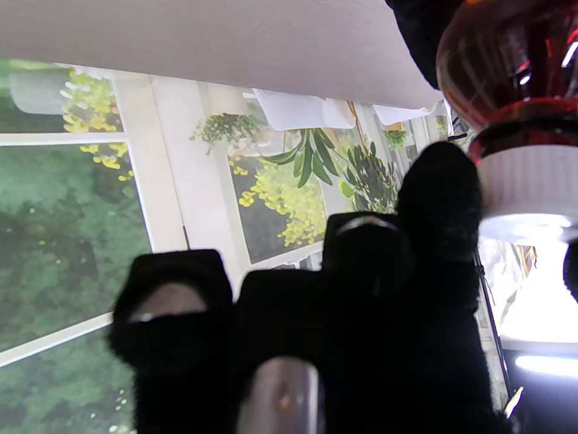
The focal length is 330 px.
Of pixel (333, 164) and pixel (324, 43), which has the smaller depth?
Answer: pixel (324, 43)
Work out which of pixel (200, 68) and pixel (112, 38) is closer to the camera.
Answer: pixel (112, 38)
What distance separates pixel (105, 232) from the camera? Round it.
Answer: 41 cm
